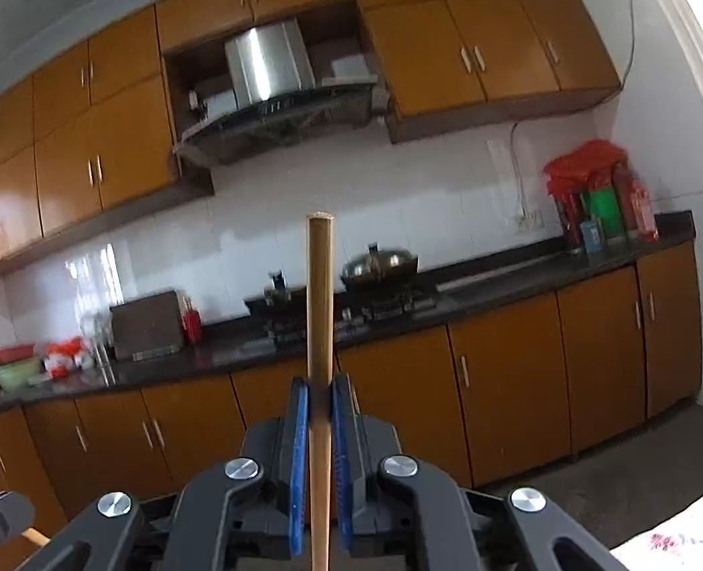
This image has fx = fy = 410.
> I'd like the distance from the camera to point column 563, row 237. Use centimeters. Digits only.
178.9
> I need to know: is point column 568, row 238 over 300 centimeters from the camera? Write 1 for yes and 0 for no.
0
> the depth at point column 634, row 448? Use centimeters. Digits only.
125.1
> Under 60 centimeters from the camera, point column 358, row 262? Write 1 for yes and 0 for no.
0
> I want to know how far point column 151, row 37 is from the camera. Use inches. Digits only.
57.4
